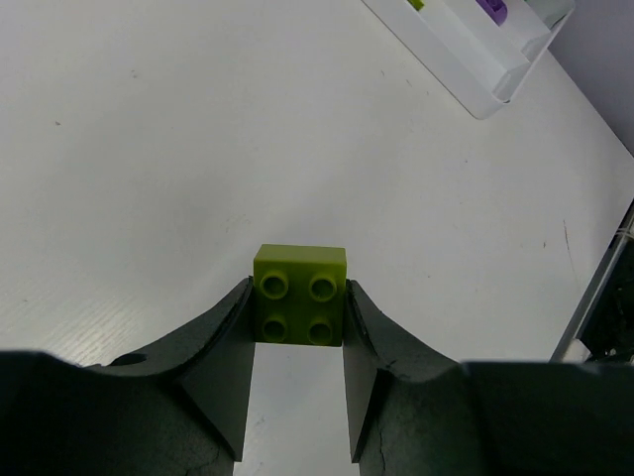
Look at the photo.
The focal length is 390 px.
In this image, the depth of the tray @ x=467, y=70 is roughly 46.6 centimeters.
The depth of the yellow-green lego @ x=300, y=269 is 13.0 centimeters.
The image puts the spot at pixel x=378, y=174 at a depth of 43.8 centimeters.
